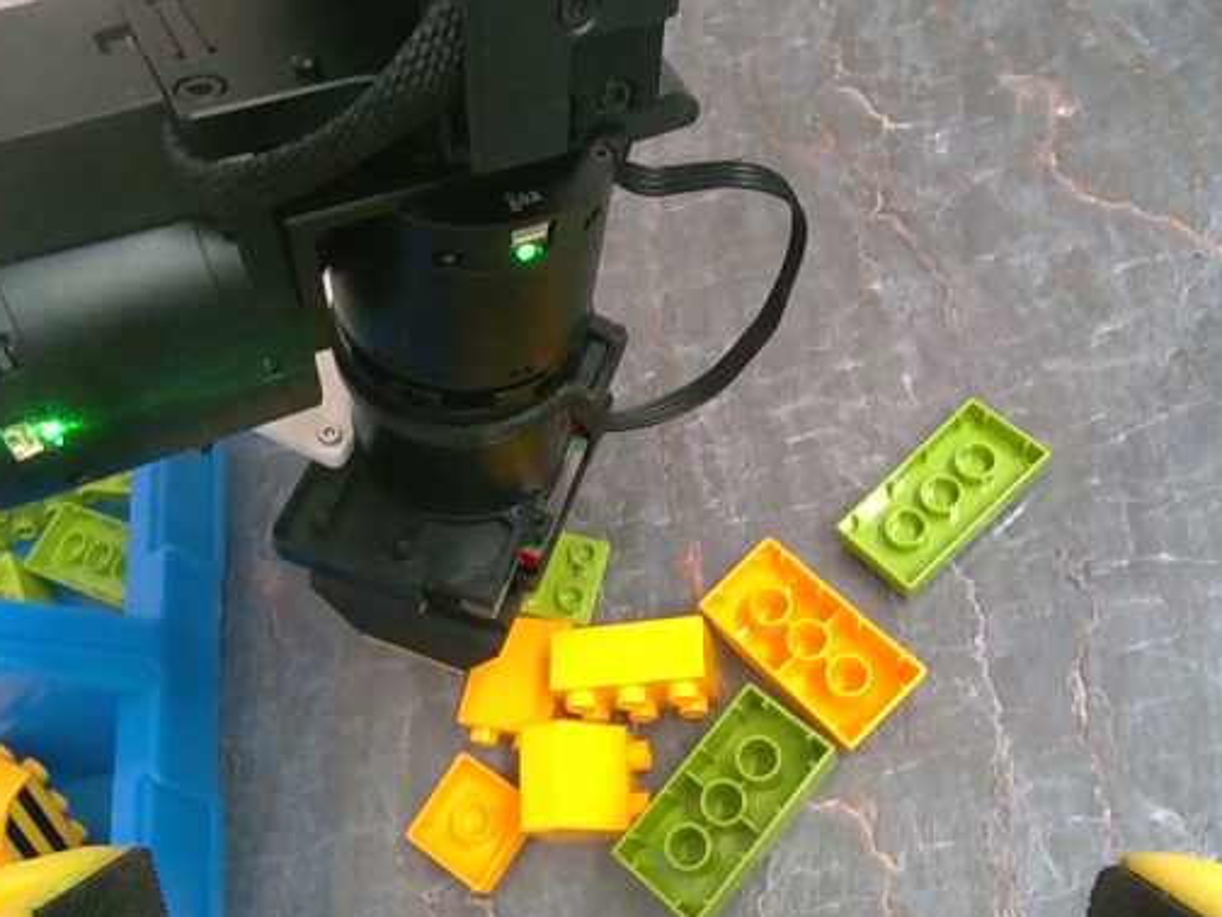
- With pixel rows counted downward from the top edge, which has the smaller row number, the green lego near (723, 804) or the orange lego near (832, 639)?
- The orange lego.
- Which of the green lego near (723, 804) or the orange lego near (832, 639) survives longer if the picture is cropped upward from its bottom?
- The orange lego.
